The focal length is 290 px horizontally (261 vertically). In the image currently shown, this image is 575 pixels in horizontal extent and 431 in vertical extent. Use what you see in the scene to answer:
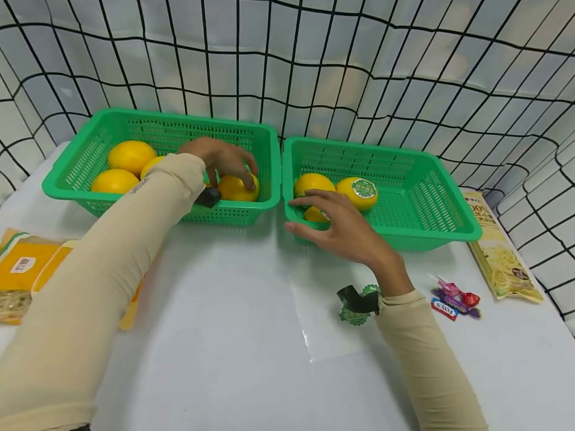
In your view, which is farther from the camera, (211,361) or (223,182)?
(223,182)

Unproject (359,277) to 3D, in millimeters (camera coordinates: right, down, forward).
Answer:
(127, 121, 520)

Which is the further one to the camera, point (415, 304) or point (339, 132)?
point (339, 132)

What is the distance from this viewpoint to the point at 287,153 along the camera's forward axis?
0.563 m

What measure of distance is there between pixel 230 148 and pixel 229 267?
217 millimetres

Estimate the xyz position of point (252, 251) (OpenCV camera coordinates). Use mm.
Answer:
(-63, 71, 527)

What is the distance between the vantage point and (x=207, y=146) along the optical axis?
39.6 centimetres

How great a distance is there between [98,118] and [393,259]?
57.0cm

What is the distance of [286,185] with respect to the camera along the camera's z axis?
50.6 centimetres

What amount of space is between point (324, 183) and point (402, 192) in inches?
8.86

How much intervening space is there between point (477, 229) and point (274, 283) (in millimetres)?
364

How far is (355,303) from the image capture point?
411 mm

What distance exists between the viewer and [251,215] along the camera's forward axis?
20.73 inches

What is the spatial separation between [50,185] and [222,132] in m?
0.320

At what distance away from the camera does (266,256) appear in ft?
1.724

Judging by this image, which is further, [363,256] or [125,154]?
[125,154]

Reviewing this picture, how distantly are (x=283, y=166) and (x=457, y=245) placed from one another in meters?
0.411

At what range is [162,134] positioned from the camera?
61.1 centimetres

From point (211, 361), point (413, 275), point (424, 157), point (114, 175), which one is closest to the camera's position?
point (211, 361)

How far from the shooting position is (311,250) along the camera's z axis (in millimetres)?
547

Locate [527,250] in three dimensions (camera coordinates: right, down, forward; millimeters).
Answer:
(500, 80, 610)

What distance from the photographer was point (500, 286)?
1.742 ft

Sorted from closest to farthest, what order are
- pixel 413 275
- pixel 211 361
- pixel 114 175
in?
pixel 211 361
pixel 114 175
pixel 413 275
